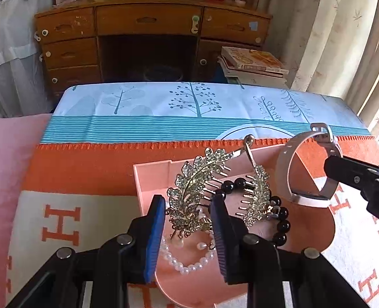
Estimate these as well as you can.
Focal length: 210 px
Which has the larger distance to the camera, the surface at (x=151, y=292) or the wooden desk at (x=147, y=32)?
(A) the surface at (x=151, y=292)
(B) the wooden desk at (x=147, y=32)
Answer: (B)
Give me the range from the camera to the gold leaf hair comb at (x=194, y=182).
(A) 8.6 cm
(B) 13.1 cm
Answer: (B)
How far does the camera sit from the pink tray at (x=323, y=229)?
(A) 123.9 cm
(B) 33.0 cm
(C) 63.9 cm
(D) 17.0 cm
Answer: (D)
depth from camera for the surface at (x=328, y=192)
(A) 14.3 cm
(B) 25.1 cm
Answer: (A)
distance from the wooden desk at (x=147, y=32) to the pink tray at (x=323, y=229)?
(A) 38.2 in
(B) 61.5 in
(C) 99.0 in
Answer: (A)
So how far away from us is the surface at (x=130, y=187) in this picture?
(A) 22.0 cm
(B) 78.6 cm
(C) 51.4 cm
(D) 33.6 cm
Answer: (A)
